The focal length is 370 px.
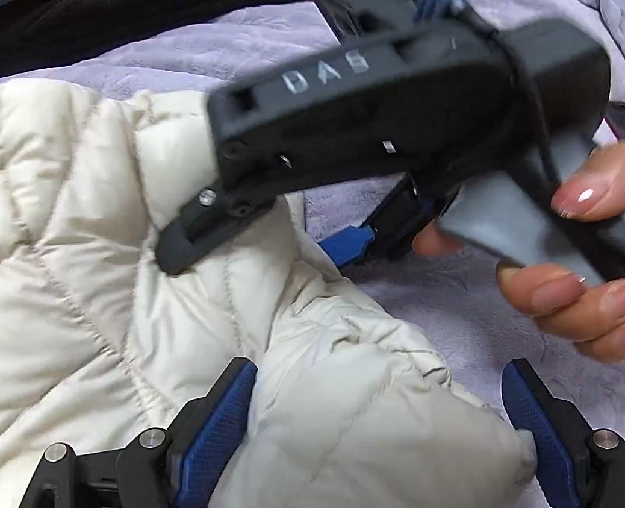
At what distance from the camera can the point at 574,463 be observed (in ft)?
0.18

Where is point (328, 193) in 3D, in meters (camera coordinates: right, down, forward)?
(0.009, -0.037, 0.225)

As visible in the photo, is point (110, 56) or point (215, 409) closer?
point (215, 409)

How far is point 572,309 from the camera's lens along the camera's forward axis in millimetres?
90

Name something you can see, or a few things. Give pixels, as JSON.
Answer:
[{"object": "cream puffer jacket", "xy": [53, 286]}]

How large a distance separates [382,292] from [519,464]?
5.55 inches

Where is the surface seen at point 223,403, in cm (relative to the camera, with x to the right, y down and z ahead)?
(-2.5, 3.9, 9.1)

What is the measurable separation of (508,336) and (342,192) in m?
0.14

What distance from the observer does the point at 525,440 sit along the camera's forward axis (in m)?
0.08

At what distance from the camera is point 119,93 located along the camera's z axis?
0.27 meters

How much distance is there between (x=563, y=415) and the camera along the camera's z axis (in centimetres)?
7.0

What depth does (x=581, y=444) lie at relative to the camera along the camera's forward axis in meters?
0.06

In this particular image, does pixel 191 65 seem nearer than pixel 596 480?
No

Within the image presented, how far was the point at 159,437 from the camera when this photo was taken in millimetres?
76

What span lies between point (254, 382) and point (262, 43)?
0.30 metres

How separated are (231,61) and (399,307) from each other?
248 millimetres

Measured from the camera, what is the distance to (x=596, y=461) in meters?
0.05
